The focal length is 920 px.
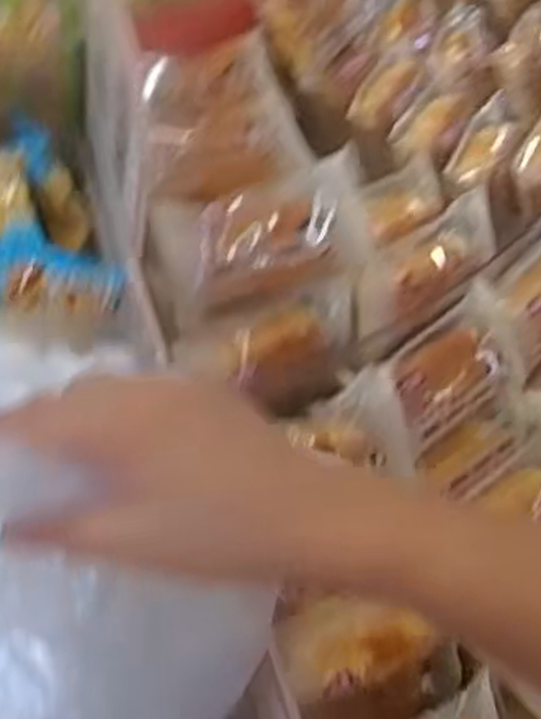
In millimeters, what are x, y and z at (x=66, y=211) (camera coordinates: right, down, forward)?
(-165, -120, 733)

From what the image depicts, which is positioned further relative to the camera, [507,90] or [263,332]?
[507,90]

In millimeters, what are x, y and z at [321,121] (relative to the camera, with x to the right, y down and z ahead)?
(45, -211, 801)

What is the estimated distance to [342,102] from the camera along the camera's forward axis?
0.795 meters

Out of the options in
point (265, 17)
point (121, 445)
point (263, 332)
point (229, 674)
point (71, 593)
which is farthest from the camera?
point (265, 17)

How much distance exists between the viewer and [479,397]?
0.656 m

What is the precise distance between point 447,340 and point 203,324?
17.2 centimetres

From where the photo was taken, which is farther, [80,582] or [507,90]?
[507,90]

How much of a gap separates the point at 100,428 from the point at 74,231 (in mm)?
443

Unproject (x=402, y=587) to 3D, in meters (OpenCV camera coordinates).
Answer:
(0.045, 0.077, 0.315)

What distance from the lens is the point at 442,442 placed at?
0.651 metres

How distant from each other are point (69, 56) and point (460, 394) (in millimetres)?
406

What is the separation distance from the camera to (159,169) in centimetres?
66.6

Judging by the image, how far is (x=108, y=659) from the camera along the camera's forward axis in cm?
38.8

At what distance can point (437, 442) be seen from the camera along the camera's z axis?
64.9cm

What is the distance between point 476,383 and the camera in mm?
647

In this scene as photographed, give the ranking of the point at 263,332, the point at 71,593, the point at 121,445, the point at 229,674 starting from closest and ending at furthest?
1. the point at 121,445
2. the point at 71,593
3. the point at 229,674
4. the point at 263,332

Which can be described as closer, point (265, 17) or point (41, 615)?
point (41, 615)

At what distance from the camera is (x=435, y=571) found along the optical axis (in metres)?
0.314

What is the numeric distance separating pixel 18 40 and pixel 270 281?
0.280m

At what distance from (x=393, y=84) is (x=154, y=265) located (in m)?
0.310

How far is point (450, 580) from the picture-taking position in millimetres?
315

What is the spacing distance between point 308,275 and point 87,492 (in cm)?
33.6
